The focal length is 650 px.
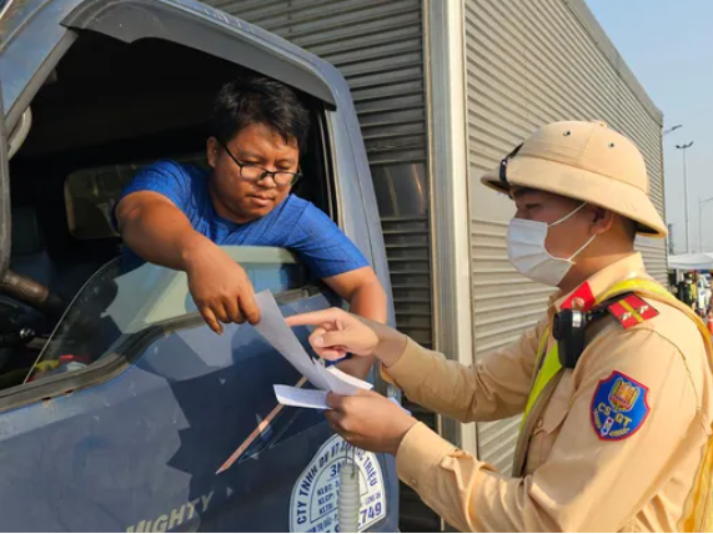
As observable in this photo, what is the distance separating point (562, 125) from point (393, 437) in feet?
2.66

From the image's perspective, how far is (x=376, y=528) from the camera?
1.88 metres

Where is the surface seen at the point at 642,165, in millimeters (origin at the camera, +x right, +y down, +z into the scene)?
(665, -236, 1476)

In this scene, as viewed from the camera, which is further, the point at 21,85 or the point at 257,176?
the point at 257,176

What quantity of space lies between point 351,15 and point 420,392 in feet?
5.40

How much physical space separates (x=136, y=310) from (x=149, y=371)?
0.80 feet

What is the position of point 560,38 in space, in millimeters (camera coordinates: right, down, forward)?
(1296, -1458, 4061)

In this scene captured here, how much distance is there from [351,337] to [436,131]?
3.50 feet

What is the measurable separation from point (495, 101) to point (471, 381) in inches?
60.9

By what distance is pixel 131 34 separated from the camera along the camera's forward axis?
4.93 feet

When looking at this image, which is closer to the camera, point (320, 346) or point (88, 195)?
point (320, 346)

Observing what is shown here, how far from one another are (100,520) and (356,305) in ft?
3.32

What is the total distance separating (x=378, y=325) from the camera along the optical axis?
1.84m

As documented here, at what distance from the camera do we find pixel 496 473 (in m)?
1.29

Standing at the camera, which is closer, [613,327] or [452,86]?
[613,327]

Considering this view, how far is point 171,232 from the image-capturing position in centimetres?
151

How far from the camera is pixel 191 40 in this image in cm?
168

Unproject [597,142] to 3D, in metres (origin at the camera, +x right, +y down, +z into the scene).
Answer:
(0.54, -0.28, 1.44)

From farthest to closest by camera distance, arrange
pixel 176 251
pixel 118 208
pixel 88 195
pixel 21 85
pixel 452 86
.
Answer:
pixel 88 195, pixel 452 86, pixel 118 208, pixel 176 251, pixel 21 85

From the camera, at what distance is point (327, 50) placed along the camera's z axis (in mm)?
2768

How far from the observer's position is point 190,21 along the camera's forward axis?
168 cm

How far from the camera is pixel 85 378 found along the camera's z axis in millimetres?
1299

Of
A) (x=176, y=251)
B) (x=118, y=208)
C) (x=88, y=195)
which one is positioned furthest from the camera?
(x=88, y=195)
